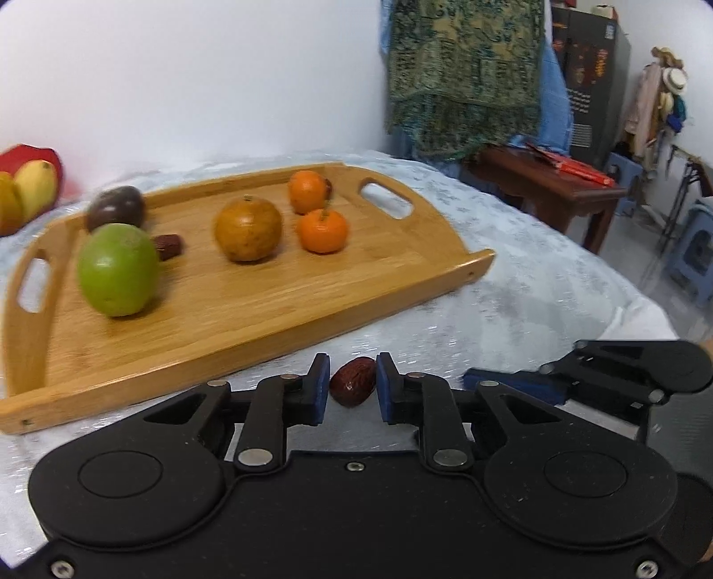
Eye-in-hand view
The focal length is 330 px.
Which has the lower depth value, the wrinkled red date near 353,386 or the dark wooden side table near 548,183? The wrinkled red date is closer to the camera.
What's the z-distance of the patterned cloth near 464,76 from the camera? The depth is 67.0 cm.
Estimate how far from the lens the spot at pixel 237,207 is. Roughly 22.5 cm from the viewpoint.
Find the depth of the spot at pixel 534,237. Roughly 38.4 cm.
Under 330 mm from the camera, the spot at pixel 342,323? yes
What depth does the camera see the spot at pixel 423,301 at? Close to 23.6 cm.
